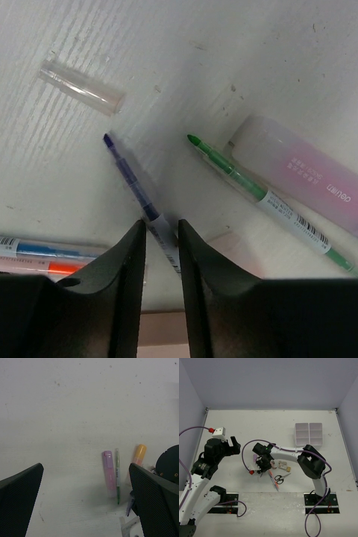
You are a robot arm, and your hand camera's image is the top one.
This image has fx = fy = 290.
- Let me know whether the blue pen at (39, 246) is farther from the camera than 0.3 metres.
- no
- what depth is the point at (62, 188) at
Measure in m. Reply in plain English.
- Depth: 0.14 metres.
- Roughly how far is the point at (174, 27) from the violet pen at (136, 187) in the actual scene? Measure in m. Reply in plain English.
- About 0.07 metres, straight-line.
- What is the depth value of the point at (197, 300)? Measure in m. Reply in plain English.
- Around 0.09 metres.
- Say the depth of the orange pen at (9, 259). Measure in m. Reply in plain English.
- Around 0.15 metres.
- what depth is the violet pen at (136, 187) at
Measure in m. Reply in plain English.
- Close to 0.14 metres.
